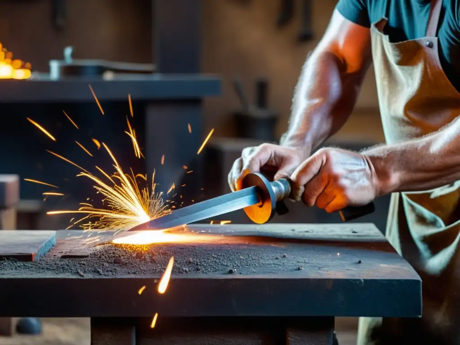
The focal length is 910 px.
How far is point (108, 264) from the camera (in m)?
1.23
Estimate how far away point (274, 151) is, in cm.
147.1
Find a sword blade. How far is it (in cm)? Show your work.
Pixel: (203, 210)
Opposite edges: (129, 231), (257, 195)
Span in the image = √((257 − 129)² + (231 − 195)²) = 133 px
Physical span ≈ 19.0 cm
Distance from the camera = focal length × physical span / span in the image = 910 × 19.0 / 133 = 130.0 cm
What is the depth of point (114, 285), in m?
1.17
